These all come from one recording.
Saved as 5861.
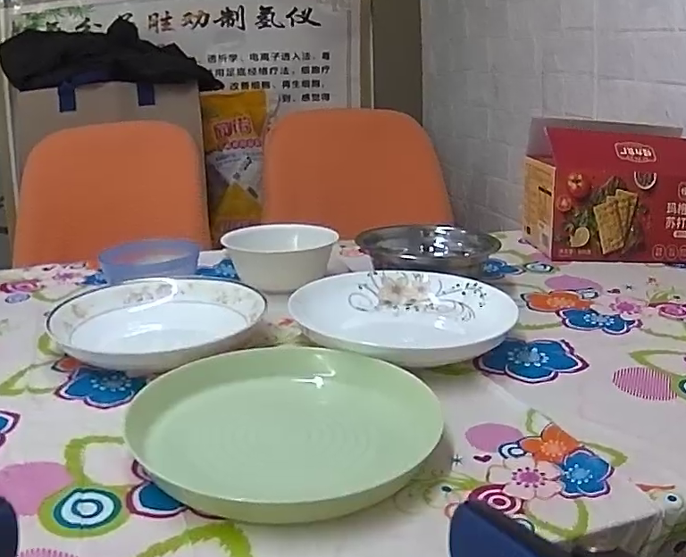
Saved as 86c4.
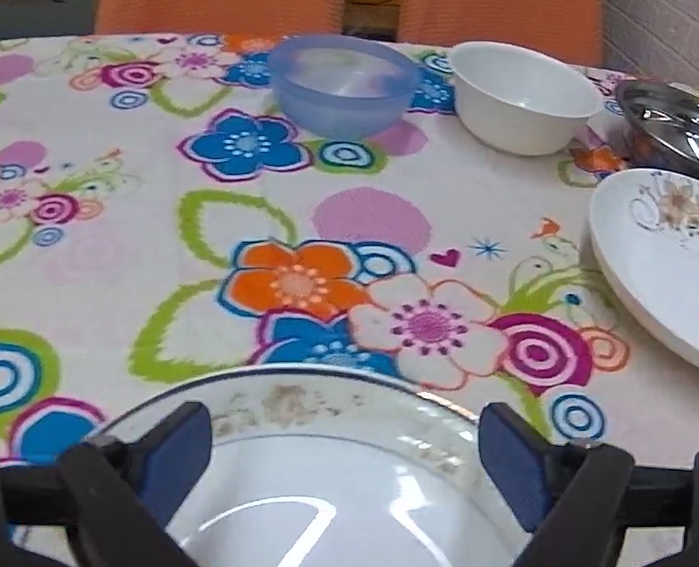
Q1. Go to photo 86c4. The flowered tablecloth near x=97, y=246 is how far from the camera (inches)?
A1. 11.1

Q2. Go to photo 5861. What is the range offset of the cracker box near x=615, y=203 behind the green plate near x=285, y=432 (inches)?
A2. 13.9

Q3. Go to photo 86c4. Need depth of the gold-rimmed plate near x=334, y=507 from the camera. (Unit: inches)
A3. 7.7

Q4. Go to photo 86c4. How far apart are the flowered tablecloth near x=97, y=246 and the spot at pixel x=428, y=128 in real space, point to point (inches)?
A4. 9.3

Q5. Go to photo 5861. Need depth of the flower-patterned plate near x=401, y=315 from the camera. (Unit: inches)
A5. 22.0

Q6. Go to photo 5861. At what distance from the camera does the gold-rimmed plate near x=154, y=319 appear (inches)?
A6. 21.4

